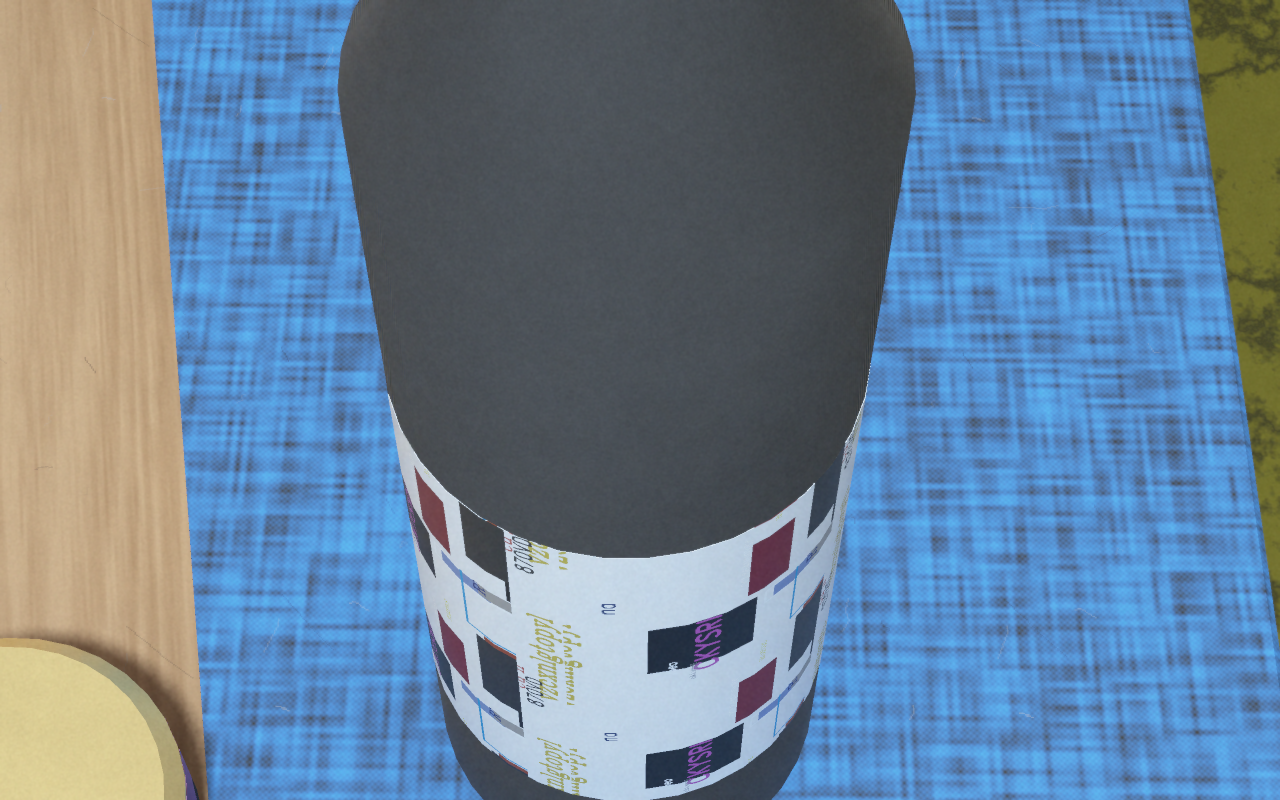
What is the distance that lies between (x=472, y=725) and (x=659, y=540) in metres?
0.123

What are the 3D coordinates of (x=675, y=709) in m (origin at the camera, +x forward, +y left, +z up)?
(0.462, -0.007, -0.061)

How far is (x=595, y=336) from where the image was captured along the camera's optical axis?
1.120 ft

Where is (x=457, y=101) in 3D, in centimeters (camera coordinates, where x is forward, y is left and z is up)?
(32.8, 2.5, 4.2)

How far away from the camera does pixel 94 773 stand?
1.671 ft

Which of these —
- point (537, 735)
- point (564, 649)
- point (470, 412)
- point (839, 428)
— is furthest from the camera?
point (537, 735)

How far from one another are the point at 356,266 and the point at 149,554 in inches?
3.79

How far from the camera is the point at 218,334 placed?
0.608 metres

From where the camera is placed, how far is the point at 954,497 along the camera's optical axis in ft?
1.918

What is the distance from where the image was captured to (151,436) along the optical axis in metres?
0.592

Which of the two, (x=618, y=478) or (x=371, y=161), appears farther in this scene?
(x=618, y=478)

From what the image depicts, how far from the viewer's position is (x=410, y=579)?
1.879ft

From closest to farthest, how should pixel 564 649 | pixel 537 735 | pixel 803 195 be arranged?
pixel 803 195 → pixel 564 649 → pixel 537 735

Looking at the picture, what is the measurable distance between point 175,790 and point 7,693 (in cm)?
4.5

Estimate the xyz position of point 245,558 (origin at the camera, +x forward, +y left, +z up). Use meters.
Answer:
(0.575, 0.097, -0.039)

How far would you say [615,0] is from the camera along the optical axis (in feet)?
1.020

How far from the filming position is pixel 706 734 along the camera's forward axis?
0.478 m

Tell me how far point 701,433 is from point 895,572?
0.215 metres

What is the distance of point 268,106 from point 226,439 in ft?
0.345

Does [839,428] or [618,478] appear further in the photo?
[839,428]

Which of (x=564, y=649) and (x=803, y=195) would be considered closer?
(x=803, y=195)

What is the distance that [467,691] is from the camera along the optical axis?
490mm

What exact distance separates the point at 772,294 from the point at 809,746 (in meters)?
0.231
